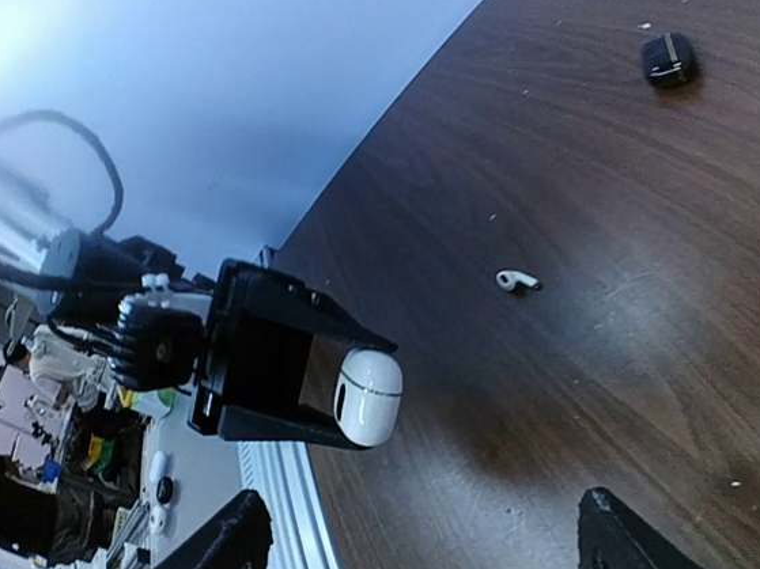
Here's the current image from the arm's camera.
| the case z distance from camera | 20.0 cm |
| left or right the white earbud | right |
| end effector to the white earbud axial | 24.1 cm |
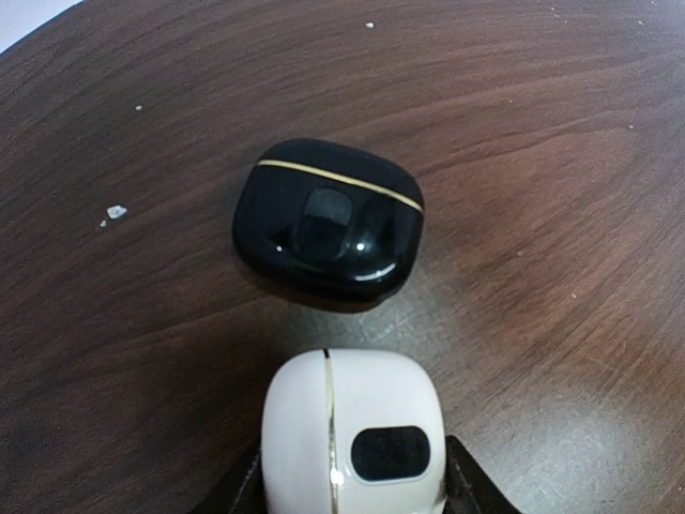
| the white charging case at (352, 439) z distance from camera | 7.0 cm |
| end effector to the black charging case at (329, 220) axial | 2.7 cm |
